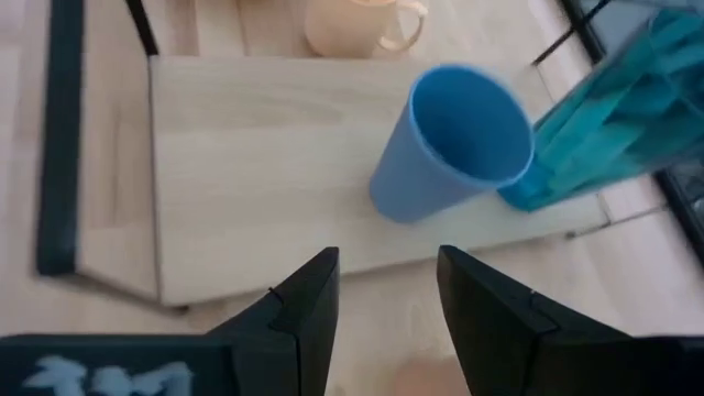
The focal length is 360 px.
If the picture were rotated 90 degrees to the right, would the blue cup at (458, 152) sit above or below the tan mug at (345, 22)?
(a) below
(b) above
a
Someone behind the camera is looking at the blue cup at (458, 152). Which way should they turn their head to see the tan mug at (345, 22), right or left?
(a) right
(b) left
b
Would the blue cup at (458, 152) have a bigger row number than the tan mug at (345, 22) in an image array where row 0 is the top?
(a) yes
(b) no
a
